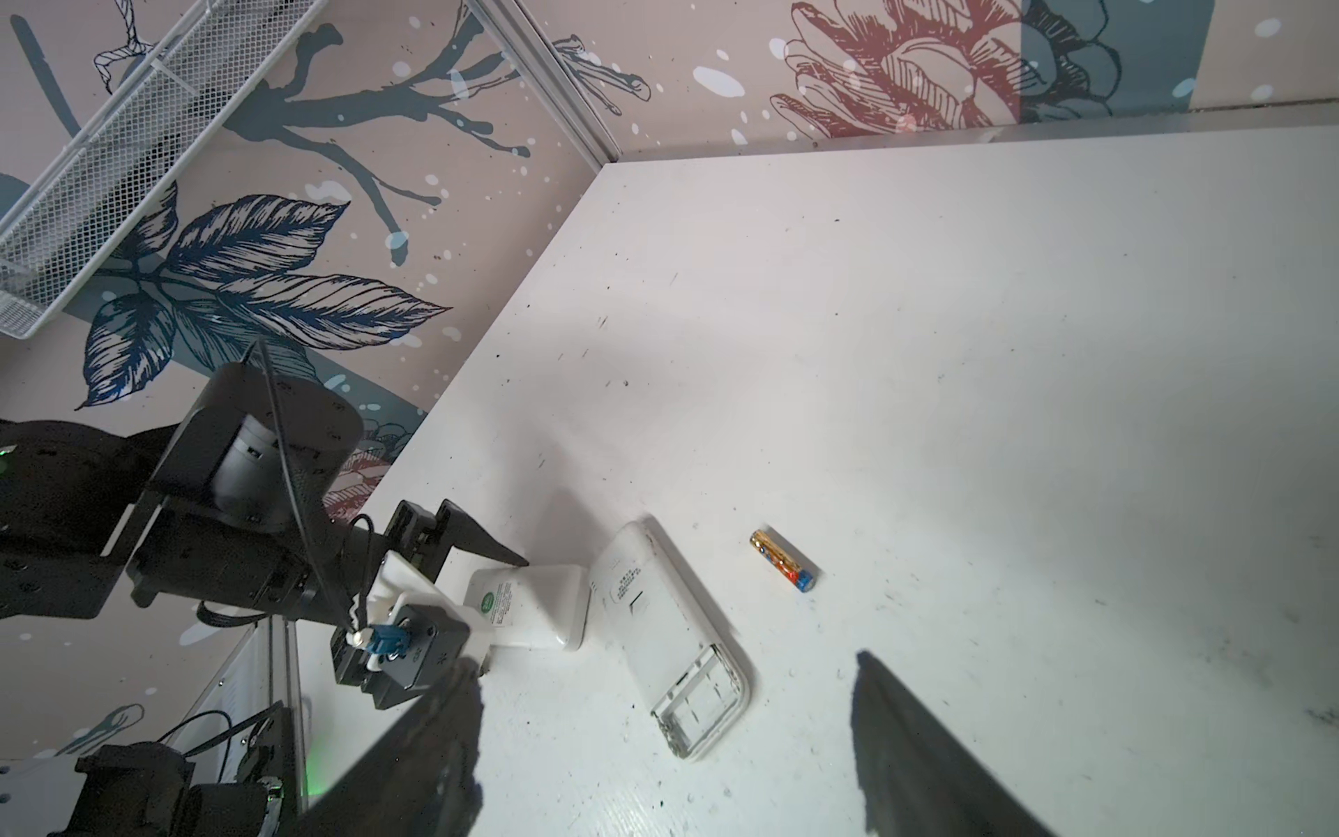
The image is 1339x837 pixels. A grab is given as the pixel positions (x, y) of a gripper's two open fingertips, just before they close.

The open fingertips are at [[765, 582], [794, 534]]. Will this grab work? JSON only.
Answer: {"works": true}

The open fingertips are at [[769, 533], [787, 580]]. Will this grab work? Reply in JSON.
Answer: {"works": false, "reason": "too_narrow"}

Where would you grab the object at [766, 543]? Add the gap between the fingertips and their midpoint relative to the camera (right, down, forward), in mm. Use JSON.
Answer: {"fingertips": [[764, 583], [797, 536]], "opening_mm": 31, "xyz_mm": [65, 80, 271]}

